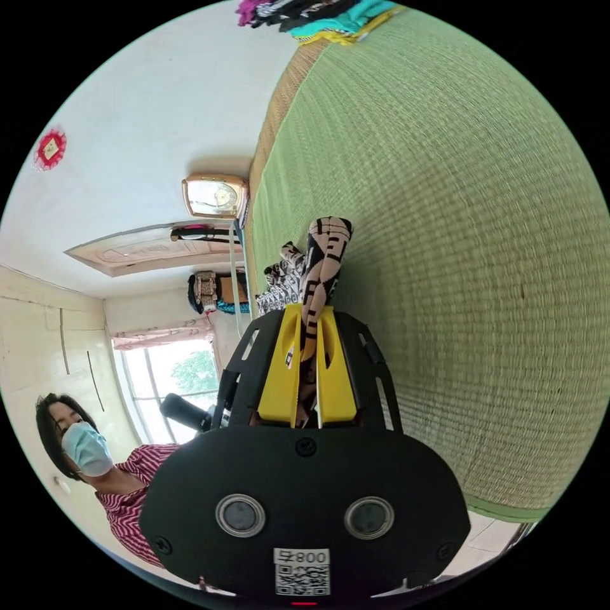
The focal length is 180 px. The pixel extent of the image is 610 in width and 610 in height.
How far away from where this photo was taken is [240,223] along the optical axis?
3.447 feet

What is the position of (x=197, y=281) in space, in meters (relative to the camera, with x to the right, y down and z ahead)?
(-1.405, -0.414, 2.125)

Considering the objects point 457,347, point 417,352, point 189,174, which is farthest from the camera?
point 189,174

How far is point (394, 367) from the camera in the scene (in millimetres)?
175

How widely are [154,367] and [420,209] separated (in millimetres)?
3969

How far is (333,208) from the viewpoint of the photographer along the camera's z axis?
238mm

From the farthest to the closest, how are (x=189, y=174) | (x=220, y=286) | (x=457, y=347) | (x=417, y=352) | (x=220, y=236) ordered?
(x=220, y=286) → (x=220, y=236) → (x=189, y=174) → (x=417, y=352) → (x=457, y=347)

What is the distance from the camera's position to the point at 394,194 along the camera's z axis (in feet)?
0.47

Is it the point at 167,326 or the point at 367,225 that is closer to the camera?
the point at 367,225

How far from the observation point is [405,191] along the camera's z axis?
131 mm

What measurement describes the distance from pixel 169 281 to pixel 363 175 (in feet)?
9.86

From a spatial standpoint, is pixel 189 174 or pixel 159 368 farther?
pixel 159 368

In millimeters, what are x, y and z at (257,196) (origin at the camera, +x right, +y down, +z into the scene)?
(-193, -492, 644)

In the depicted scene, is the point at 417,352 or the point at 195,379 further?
the point at 195,379

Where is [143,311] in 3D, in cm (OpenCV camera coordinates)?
(-278.1, -2.9, 237.1)

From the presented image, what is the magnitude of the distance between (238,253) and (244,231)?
3.950 ft

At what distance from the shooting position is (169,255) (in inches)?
65.62

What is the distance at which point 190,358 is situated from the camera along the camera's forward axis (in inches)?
110.06

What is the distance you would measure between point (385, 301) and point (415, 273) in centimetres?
4.8

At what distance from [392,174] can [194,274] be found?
2.62 meters

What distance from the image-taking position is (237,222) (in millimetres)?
1114

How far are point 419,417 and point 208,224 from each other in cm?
155.4

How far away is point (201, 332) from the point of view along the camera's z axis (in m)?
2.70
